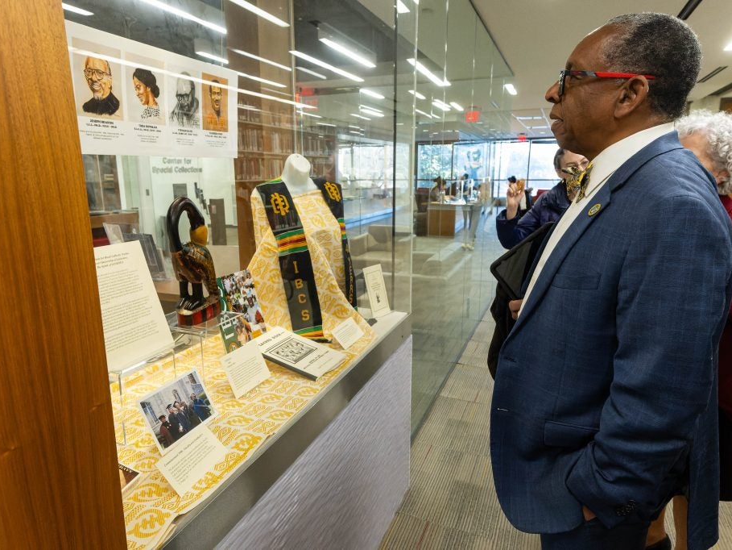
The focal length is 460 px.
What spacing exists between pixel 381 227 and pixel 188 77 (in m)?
1.33

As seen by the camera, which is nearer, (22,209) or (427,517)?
(22,209)

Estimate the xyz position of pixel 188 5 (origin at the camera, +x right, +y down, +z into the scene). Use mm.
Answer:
(-537, -816, 1392)

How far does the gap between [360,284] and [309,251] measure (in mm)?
418

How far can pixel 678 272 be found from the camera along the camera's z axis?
0.81 meters

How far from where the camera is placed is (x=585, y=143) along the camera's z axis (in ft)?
3.58

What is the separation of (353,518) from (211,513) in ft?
2.83

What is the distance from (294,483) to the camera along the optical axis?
1.17 metres

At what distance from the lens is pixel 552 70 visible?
707 centimetres

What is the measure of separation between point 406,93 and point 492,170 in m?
3.01

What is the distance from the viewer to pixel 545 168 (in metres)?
18.1

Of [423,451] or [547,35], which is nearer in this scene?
[423,451]

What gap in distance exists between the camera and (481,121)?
4.28 meters

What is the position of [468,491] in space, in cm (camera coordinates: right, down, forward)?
(52, 110, 236)

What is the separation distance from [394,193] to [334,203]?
67 cm

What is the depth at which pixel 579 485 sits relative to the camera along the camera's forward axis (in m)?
0.96

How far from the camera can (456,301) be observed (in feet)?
13.2

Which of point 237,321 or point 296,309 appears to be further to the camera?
point 296,309

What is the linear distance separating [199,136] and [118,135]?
0.27 meters

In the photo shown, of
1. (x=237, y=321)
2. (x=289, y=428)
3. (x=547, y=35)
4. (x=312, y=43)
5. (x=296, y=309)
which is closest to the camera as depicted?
(x=289, y=428)

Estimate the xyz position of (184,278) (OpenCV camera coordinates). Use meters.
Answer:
(-0.52, 0.01, 1.32)

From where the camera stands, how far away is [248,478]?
3.23ft

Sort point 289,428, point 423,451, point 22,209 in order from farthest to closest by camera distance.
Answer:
1. point 423,451
2. point 289,428
3. point 22,209
